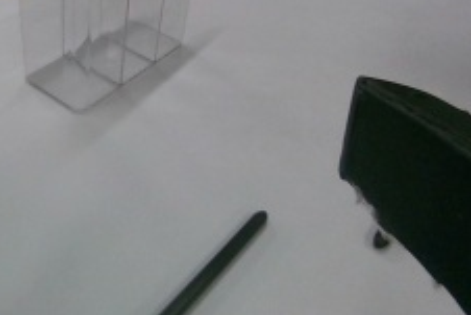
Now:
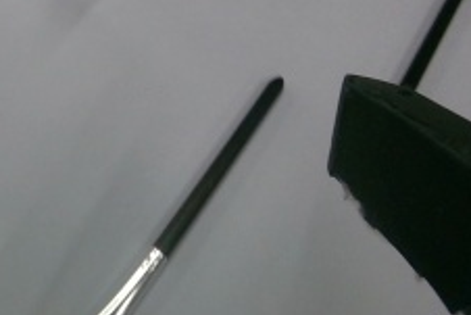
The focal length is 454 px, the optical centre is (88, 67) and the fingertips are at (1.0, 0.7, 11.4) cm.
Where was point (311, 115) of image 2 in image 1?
[291, 248]
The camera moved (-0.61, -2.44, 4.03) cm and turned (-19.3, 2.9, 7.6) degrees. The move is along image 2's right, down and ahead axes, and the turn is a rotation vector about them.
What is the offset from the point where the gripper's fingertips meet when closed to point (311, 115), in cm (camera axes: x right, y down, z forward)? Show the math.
Same point in image 1: (291, 248)
Lens distortion: small
Without the rotation = (291, 248) rotated by (19.3, -2.9, -7.6) degrees = (263, 61)
Parallax in y = 61 - 115 = -54 px
Pixels from centre = 61 - 67 = -6 px
Depth = (focal length × move down - pixels from centre × move ahead) / parallax = (454 × (-2.44) - (-6) × 4.03) / (-54) = (-1107.76 - (-24.18)) / (-54) = -1083.58 / (-54) = 20.1 cm
Right of the camera = (x - centre x) × depth / focal length = (311 - 88) × 20.1 / 454 = 9.9 cm
Down from the camera = (y - centre y) × depth / focal length = (115 - 67) × 20.1 / 454 = 2.1 cm
Offset = (right, down, depth) - fingertips = (9.9, 2.1, 20.1) - (1.0, 0.7, 11.4) = (8.9, 1.4, 8.7) cm
Between the fingers? no
